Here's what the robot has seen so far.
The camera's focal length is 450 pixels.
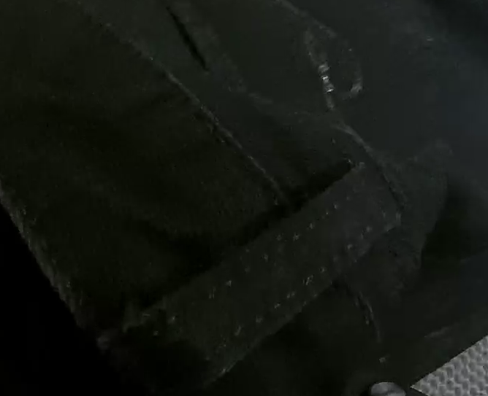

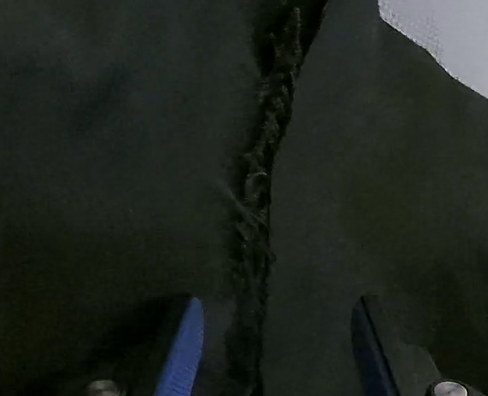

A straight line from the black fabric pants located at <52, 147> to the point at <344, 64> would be 12.9cm long.
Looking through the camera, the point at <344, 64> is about 18.5cm away.
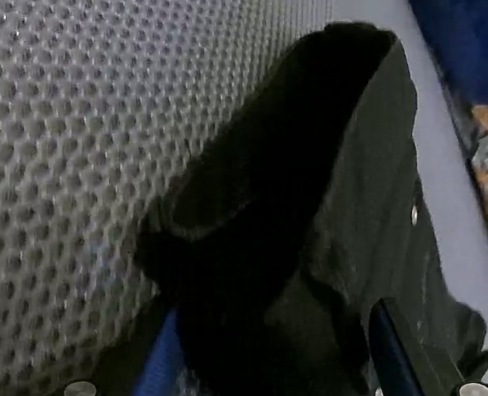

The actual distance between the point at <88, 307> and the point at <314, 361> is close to 5.6cm.
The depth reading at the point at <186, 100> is 14.4cm.
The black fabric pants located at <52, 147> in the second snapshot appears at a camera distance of 10.8cm.
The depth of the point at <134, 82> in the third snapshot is 12.7cm.
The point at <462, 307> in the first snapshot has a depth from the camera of 16.8cm.
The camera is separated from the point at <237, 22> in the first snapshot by 15.6cm.
